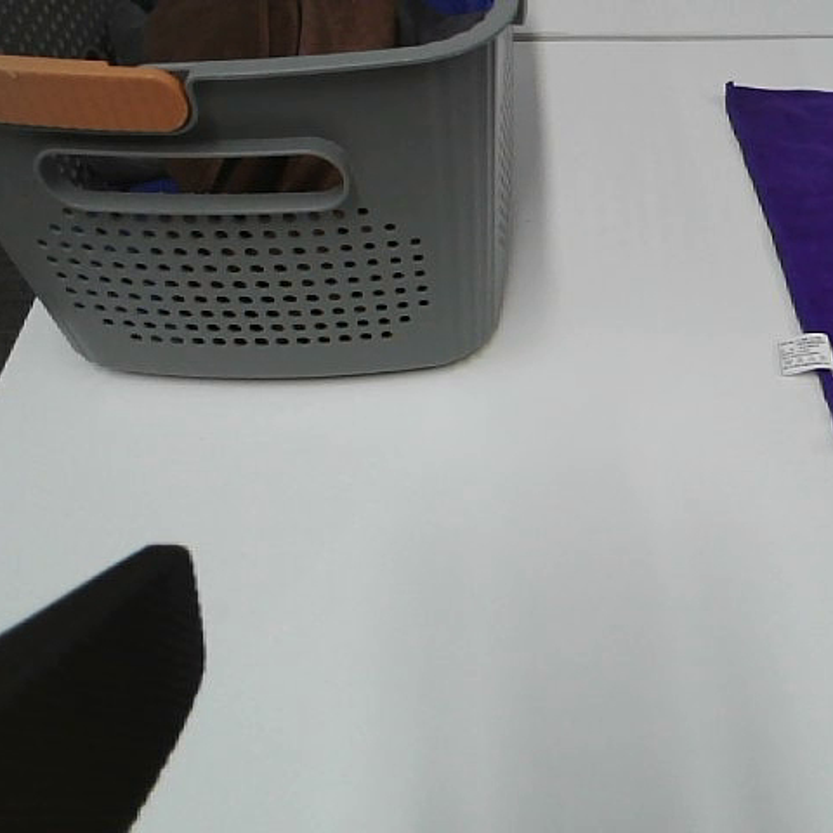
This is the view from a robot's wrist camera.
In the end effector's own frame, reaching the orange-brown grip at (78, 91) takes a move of 6.2 in to the left, 2.3 in up and 8.4 in forward.
